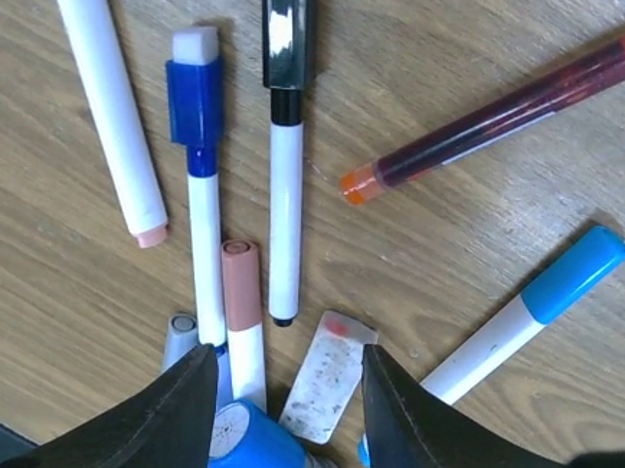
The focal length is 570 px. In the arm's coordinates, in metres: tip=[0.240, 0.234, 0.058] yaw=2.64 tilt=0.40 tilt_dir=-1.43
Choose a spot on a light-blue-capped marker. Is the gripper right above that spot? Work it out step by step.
Light-blue-capped marker: pixel (599, 251)
Where the gripper would land: (325, 272)
Gap right in the picture ≈ 0.078 m
Gap up in the picture ≈ 0.022 m
Picture right, in the arm's axes = (cos(yaw), sin(yaw)) = (cos(2.64), sin(2.64)) = (-0.877, 0.481)
Picture up, in the arm's axes = (-sin(yaw), cos(yaw)) = (-0.481, -0.877)
Move = gap right × picture right + gap up × picture up = 0.078 × (-0.877, 0.481) + 0.022 × (-0.481, -0.877) = (-0.079, 0.018) m
New position = tip + move = (0.240, 0.234) + (-0.079, 0.018) = (0.161, 0.252) m
Distance to move = √((-0.079)² + 0.018²) = 0.081 m
Lined up (within 0.02 m)? 0.081 ≥ 0.02, so no
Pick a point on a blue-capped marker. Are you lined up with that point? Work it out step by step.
Blue-capped marker: pixel (196, 65)
Where the gripper would land: (325, 272)
Gap right in the picture ≈ -0.031 m
Gap up in the picture ≈ 0.067 m
Picture right, in the arm's axes = (cos(yaw), sin(yaw)) = (cos(2.64), sin(2.64)) = (-0.877, 0.481)
Picture up, in the arm's axes = (-sin(yaw), cos(yaw)) = (-0.481, -0.877)
Move = gap right × picture right + gap up × picture up = -0.031 × (-0.877, 0.481) + 0.067 × (-0.481, -0.877) = (-0.005, -0.074) m
New position = tip + move = (0.240, 0.234) + (-0.005, -0.074) = (0.235, 0.160) m
Distance to move = √((-0.005)² + (-0.074)²) = 0.074 m
Lined up (within 0.02 m)? 0.074 ≥ 0.02, so no
